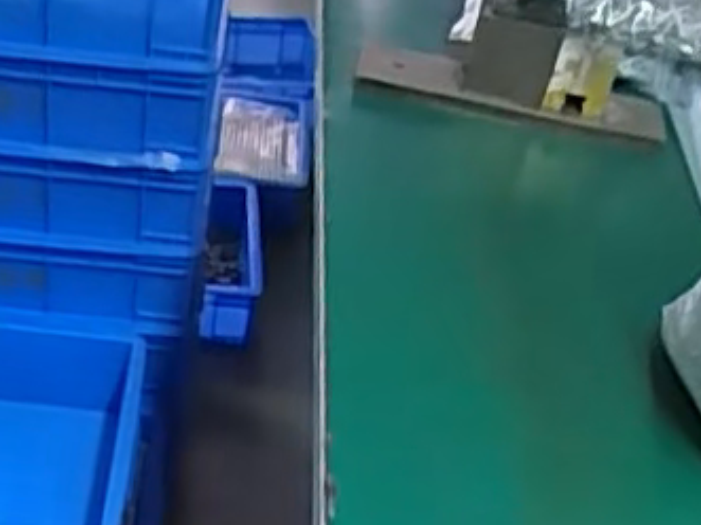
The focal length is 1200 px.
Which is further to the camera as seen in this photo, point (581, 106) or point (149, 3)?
point (149, 3)

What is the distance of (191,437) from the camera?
156.4cm

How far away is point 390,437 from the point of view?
57.6 centimetres

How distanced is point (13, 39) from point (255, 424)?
671 mm

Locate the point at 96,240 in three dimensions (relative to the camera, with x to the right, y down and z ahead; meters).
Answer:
(-0.260, -0.022, 1.208)

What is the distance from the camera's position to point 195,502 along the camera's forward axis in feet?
4.874

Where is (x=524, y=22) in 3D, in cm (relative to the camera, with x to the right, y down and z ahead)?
(11.0, -15.4, 80.2)

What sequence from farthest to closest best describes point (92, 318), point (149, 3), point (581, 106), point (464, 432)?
point (92, 318), point (149, 3), point (581, 106), point (464, 432)

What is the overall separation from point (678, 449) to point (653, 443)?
12 mm

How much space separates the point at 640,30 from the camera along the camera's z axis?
0.856 metres

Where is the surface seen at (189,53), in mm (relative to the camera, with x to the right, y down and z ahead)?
(-150, -191, 1113)

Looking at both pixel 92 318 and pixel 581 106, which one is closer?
pixel 581 106

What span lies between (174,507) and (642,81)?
0.863m

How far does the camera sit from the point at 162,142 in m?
1.148

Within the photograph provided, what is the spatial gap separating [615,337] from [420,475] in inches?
6.96

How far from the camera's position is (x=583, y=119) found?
82.7 cm

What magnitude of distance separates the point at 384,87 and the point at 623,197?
0.176 meters

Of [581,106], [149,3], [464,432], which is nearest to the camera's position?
[464,432]

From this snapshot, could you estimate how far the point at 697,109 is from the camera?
34.20 inches

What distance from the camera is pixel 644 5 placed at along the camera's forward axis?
85.2 cm

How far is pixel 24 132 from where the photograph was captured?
3.727 feet

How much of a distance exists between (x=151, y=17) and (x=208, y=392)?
73.6 cm
